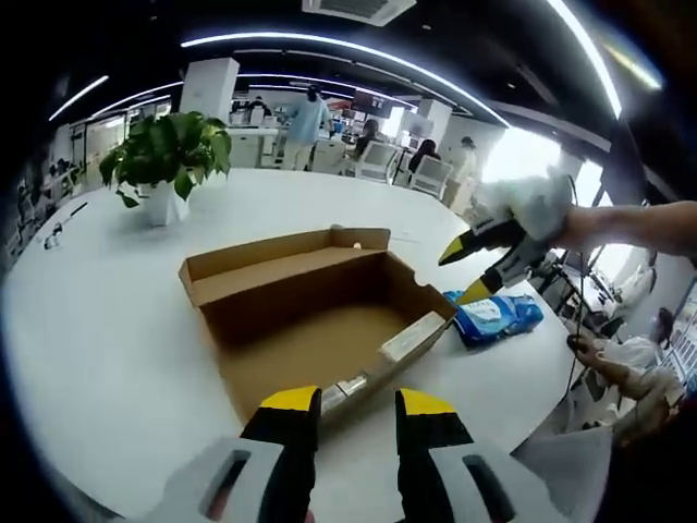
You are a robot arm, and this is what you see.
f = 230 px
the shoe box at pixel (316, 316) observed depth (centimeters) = 34
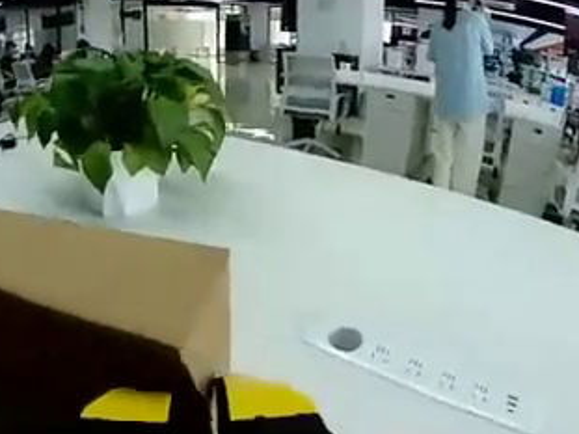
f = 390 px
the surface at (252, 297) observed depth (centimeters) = 48
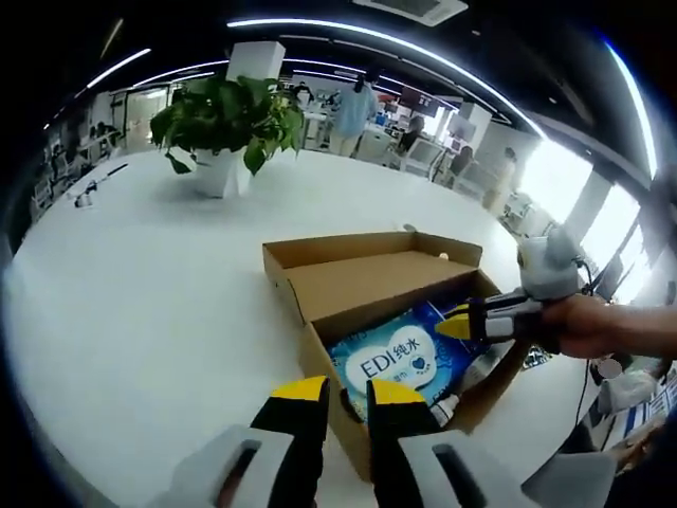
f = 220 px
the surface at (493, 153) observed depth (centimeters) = 379
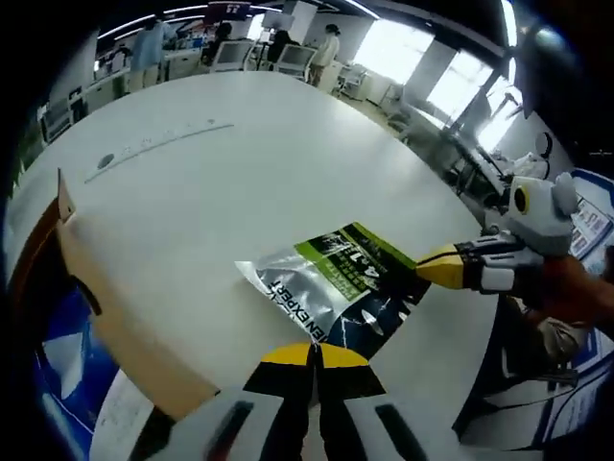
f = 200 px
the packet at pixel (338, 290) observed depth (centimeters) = 16
